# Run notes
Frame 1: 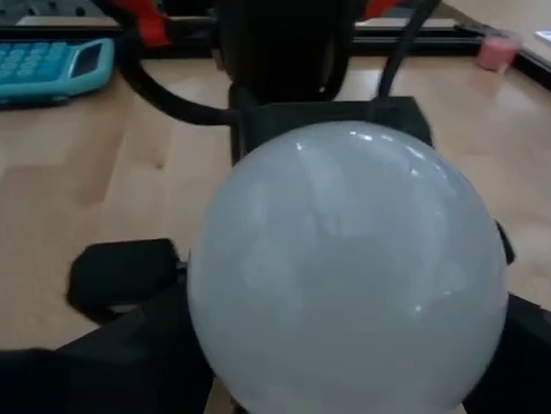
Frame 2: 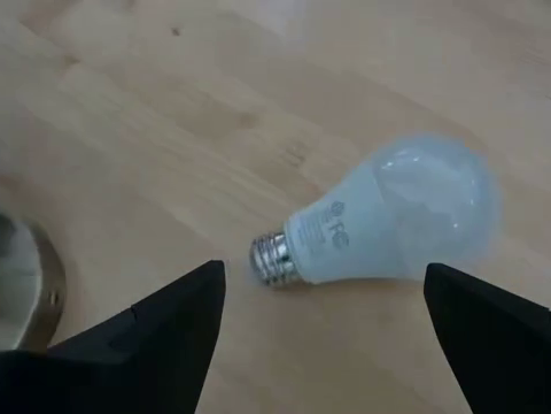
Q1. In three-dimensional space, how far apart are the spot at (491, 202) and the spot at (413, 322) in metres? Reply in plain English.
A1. approx 0.071 m

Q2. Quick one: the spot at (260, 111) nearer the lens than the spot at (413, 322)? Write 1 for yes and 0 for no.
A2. 0

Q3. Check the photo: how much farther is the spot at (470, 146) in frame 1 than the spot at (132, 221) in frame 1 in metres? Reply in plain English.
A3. Estimated 0.090 m.

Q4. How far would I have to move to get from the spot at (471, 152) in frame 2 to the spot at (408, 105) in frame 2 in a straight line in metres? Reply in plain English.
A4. Around 0.042 m, point to point.

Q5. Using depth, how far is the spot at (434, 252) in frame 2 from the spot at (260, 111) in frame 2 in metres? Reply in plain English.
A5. About 0.119 m.

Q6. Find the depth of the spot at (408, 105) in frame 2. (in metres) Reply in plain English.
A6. Roughly 0.205 m.

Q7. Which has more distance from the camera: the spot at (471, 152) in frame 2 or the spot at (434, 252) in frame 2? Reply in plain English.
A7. the spot at (471, 152) in frame 2

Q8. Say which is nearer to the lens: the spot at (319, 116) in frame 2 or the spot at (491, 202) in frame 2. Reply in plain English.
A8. The spot at (491, 202) in frame 2.

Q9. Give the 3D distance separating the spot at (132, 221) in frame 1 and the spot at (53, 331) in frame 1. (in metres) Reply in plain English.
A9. roughly 0.089 m

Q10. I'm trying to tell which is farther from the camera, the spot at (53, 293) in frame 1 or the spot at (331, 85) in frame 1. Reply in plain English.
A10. The spot at (53, 293) in frame 1 is farther.

